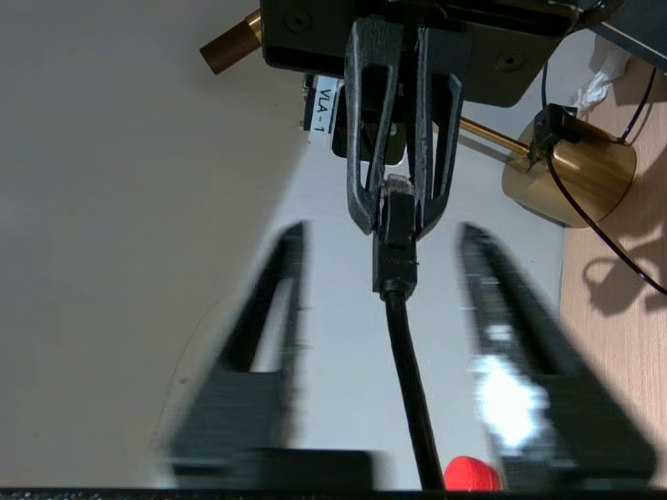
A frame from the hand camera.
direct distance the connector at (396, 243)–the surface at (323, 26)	0.099 meters
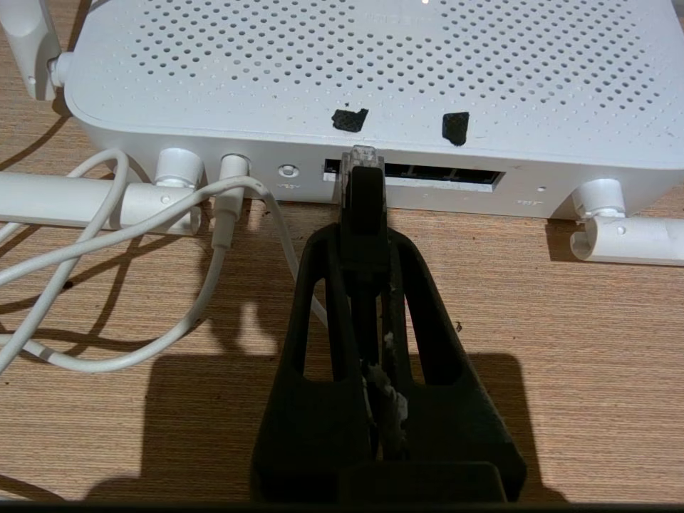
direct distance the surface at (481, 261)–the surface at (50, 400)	0.142 meters
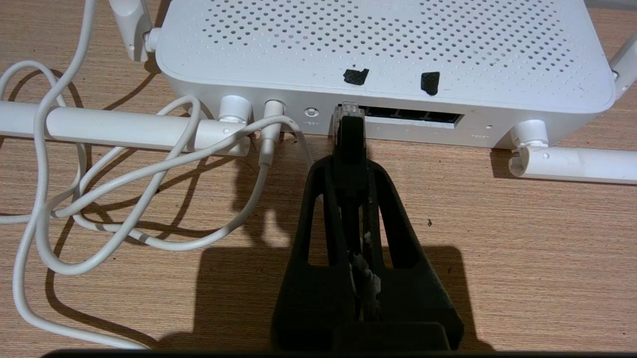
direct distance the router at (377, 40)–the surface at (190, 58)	0.080 meters
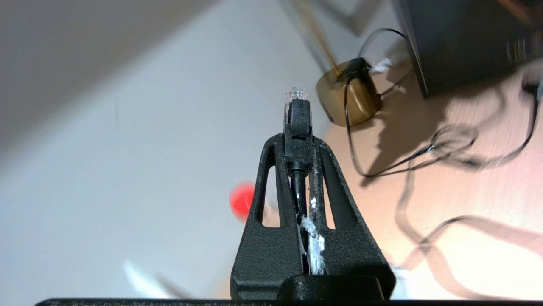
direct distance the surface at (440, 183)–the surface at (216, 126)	0.394 meters
